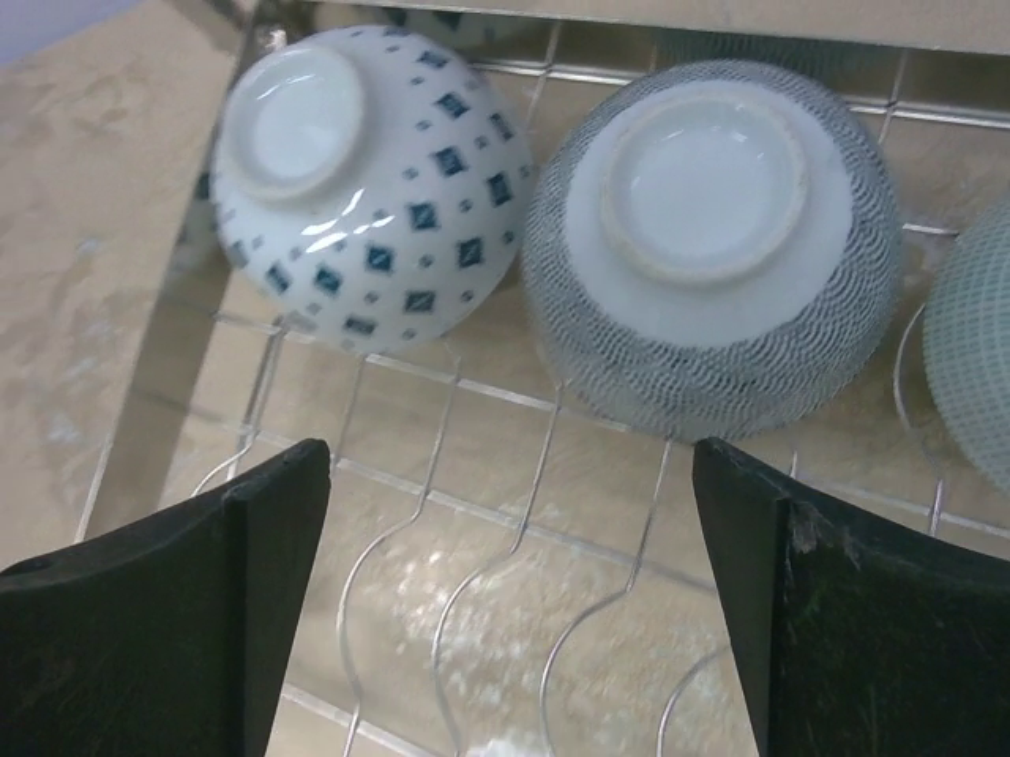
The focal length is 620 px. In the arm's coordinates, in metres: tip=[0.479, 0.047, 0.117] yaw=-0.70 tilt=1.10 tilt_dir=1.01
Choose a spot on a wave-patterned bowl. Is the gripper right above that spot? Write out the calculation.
Wave-patterned bowl: at (712, 237)
Going straight down, the gripper lands at: (587, 473)
Gap right in the image: about 0.050 m
Gap up in the image: about 0.049 m
Image right, in the arm's axes = (cos(yaw), sin(yaw)) = (cos(-0.70), sin(-0.70)) = (0.765, -0.644)
Image up, in the arm's axes = (-sin(yaw), cos(yaw)) = (0.644, 0.765)
Move = gap right * image right + gap up * image up = 0.050 * (0.765, -0.644) + 0.049 * (0.644, 0.765) = (0.070, 0.005) m
Target = tip + move = (0.479, 0.047) + (0.070, 0.005) = (0.549, 0.052) m
Length of the move = sqrt(0.070^2 + 0.005^2) = 0.070 m
Lined up (within 0.02 m)? 0.070 >= 0.02, so no
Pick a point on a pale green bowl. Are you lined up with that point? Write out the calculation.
Pale green bowl: at (976, 339)
Going straight down, the gripper lands at: (587, 473)
Gap right in the image: about 0.117 m
Gap up in the image: about 0.029 m
Image right, in the arm's axes = (cos(yaw), sin(yaw)) = (cos(-0.70), sin(-0.70)) = (0.765, -0.644)
Image up, in the arm's axes = (-sin(yaw), cos(yaw)) = (0.644, 0.765)
Move = gap right * image right + gap up * image up = 0.117 * (0.765, -0.644) + 0.029 * (0.644, 0.765) = (0.108, -0.053) m
Target = tip + move = (0.479, 0.047) + (0.108, -0.053) = (0.587, -0.006) m
Length of the move = sqrt(0.108^2 + (-0.053)^2) = 0.120 m
Lined up (within 0.02 m)? 0.120 >= 0.02, so no
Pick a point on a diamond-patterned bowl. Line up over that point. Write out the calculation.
Diamond-patterned bowl: at (363, 180)
Going straight down, the gripper lands at: (587, 473)
Gap right in the image: about -0.042 m
Gap up in the image: about 0.078 m
Image right, in the arm's axes = (cos(yaw), sin(yaw)) = (cos(-0.70), sin(-0.70)) = (0.765, -0.644)
Image up, in the arm's axes = (-sin(yaw), cos(yaw)) = (0.644, 0.765)
Move = gap right * image right + gap up * image up = -0.042 * (0.765, -0.644) + 0.078 * (0.644, 0.765) = (0.018, 0.087) m
Target = tip + move = (0.479, 0.047) + (0.018, 0.087) = (0.497, 0.134) m
Length of the move = sqrt(0.018^2 + 0.087^2) = 0.089 m
Lined up before the move (within 0.02 m)? 0.089 >= 0.02, so no
